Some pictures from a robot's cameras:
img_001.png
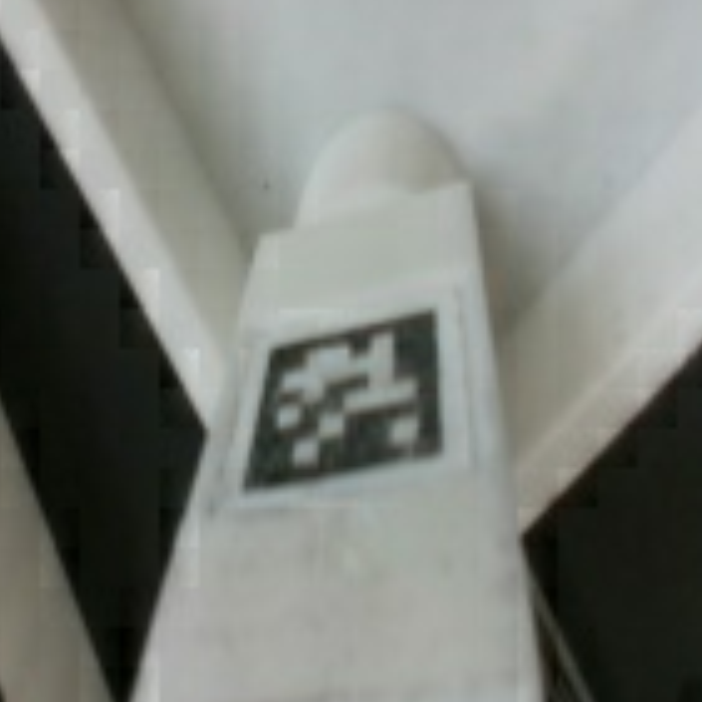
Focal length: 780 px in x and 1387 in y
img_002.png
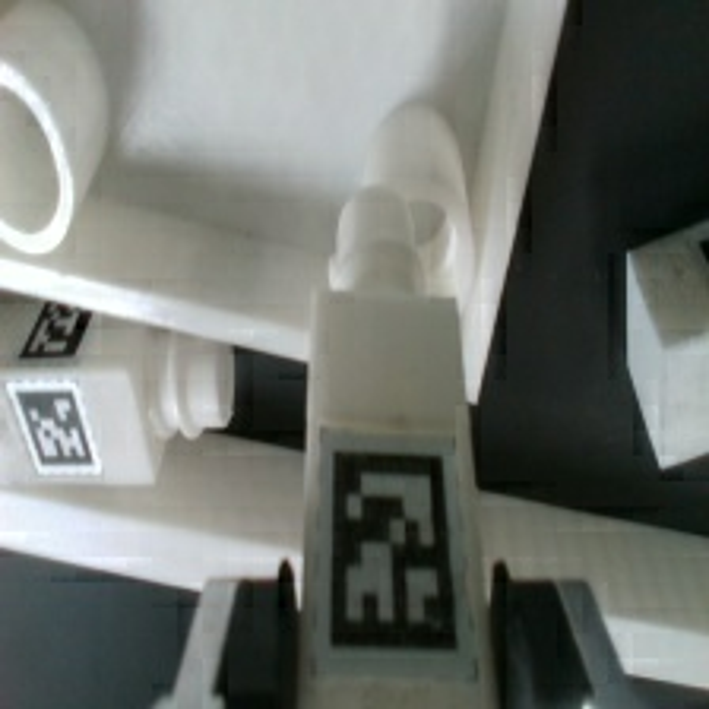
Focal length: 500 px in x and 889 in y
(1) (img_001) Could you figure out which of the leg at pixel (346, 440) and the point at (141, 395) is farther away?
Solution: The point at (141, 395), by depth.
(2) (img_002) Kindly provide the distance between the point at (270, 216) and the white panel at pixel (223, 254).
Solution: Just about 1.7cm.
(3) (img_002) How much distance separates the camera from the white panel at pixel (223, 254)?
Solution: About 16.7cm from the camera.
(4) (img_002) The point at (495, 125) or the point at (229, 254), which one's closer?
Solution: Should be the point at (495, 125).
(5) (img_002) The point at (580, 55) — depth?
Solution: The depth is 15.2cm.
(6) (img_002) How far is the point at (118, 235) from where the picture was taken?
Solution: Roughly 16.3cm.
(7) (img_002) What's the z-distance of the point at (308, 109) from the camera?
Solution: 15.7cm.
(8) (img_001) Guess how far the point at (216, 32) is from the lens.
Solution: Depth: 13.9cm.
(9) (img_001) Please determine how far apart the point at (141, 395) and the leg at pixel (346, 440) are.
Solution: About 8.9cm, straight-line.
